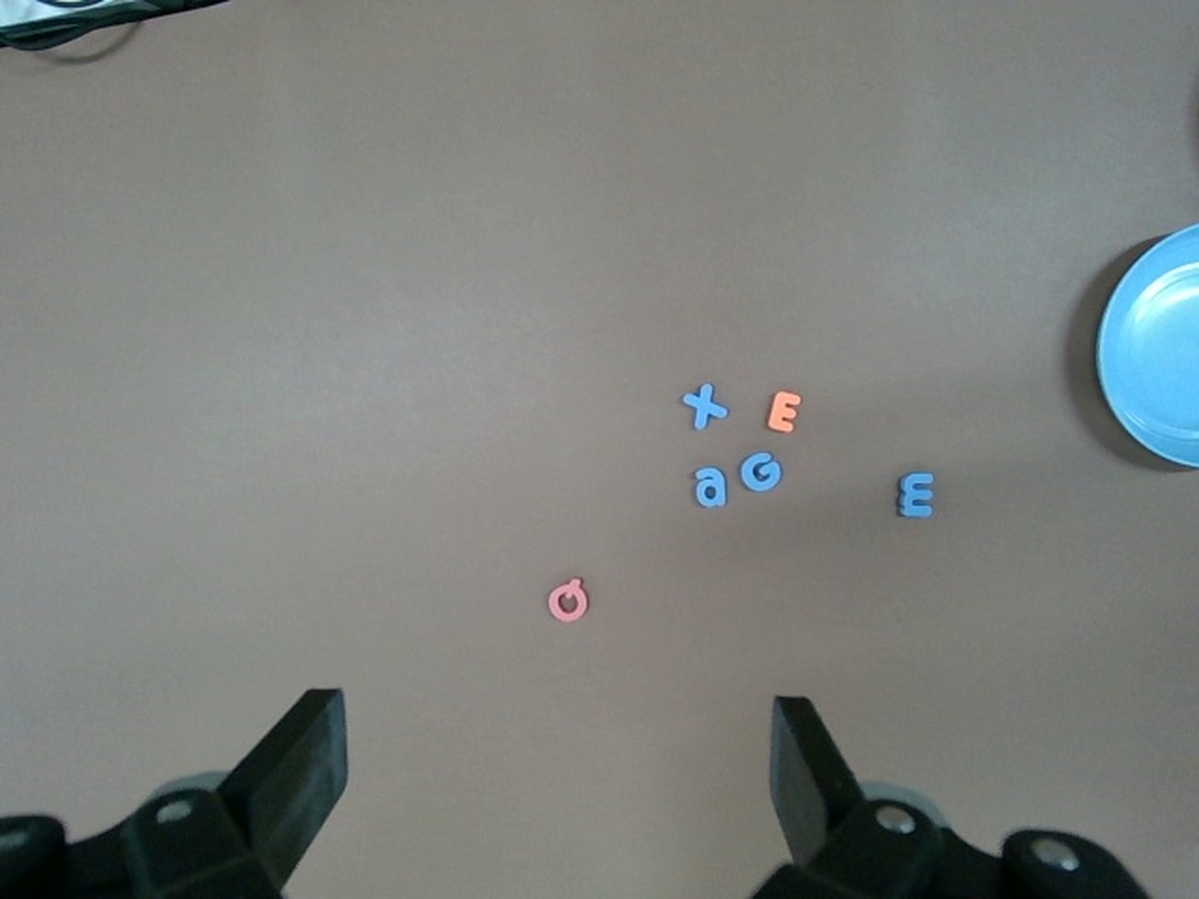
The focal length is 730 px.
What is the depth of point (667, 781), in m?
0.653
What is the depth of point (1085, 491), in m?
0.615
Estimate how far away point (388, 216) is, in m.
0.611
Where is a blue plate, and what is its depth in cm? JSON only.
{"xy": [1151, 319], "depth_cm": 59.4}
